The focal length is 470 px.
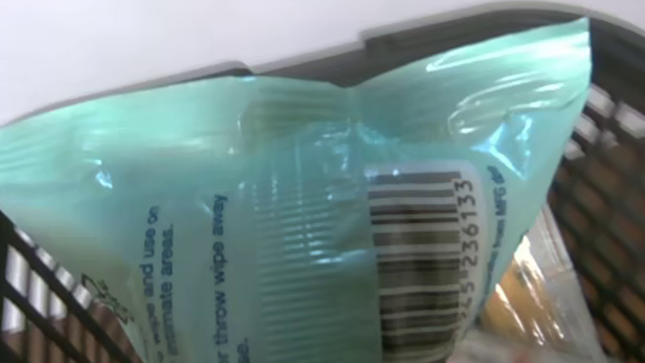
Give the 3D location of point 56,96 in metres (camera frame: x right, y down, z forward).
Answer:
(-0.199, -0.064, 0.332)

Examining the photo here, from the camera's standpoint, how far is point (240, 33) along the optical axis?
36.1cm

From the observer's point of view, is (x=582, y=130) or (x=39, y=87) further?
(x=582, y=130)

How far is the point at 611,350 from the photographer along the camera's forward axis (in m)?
0.38

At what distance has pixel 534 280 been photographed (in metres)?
0.35

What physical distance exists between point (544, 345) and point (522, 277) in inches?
1.88

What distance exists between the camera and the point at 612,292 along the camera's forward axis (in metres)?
0.36

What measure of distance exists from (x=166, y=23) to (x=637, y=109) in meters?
0.33

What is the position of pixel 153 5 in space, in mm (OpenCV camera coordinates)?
(-120, -126, 322)

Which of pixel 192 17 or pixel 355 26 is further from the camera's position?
pixel 355 26

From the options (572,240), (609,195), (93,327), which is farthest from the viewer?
(572,240)

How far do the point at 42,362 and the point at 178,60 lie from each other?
228 millimetres

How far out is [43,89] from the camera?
1.066ft

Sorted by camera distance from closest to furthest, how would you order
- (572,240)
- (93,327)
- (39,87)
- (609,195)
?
(93,327), (39,87), (609,195), (572,240)

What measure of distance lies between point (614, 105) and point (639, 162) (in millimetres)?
42

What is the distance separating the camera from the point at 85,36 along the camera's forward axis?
31.5 cm

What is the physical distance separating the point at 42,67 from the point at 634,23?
59.6 centimetres

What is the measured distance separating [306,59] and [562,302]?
0.27m

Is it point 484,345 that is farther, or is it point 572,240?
point 572,240

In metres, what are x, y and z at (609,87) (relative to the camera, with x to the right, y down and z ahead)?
(0.194, -0.064, 0.330)

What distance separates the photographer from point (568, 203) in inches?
15.06

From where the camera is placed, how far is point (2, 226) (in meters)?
0.23

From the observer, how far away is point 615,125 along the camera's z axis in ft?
1.10
